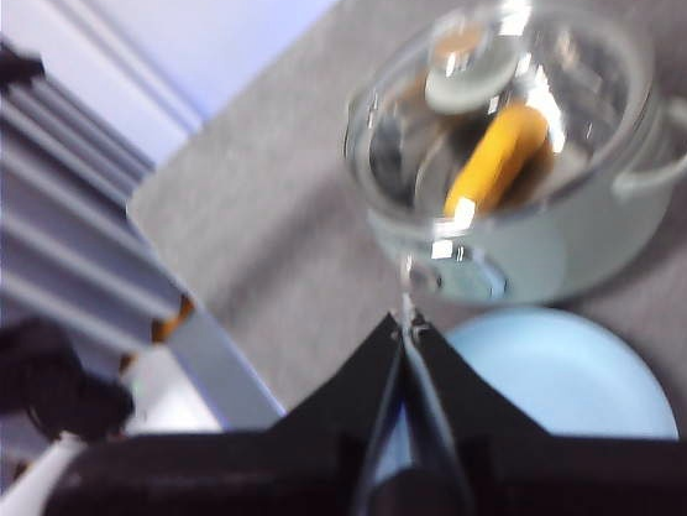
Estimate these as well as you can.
The sideways correction needed to align the end effector with the plate at [552, 361] is 0.11 m to the right.
The lid at [536, 107] lies roughly 0.41 m from the fingertips.
Relative to the camera, the plate at [552, 361] sits at a depth of 0.42 m.
Aligning the fingers with the plate at [552, 361], as seen in the wrist camera, takes a vertical move of 0.18 m down.
